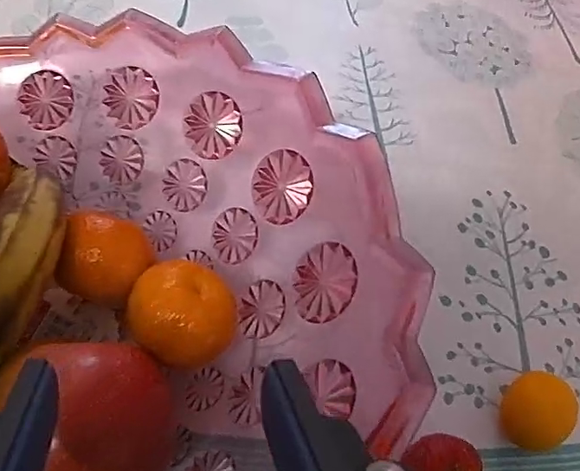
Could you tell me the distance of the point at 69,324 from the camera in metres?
0.213

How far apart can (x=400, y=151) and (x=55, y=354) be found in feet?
0.656

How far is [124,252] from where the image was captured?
0.195 meters

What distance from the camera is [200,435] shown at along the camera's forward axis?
0.622 ft

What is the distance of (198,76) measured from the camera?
0.220 meters

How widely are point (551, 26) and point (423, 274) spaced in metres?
0.293

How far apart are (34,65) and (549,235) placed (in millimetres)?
275

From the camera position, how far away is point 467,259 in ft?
0.818

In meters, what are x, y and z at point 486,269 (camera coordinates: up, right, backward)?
(-0.016, 0.098, -0.247)

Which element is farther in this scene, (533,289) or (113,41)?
(533,289)

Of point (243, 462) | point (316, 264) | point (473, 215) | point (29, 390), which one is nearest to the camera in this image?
point (29, 390)

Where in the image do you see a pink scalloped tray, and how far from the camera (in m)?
(157, 106), 0.230 m

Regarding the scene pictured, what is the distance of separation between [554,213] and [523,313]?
6.4cm

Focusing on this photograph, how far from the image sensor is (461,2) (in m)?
0.348

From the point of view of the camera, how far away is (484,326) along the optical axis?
234 mm

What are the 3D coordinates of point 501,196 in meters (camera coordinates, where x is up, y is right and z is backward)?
(0.020, 0.115, -0.268)

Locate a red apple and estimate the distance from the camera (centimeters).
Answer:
(114,409), 14.9 centimeters

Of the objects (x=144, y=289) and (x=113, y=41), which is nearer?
(x=144, y=289)

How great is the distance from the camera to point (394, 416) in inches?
5.68

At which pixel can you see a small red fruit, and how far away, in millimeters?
[443, 461], 179 millimeters
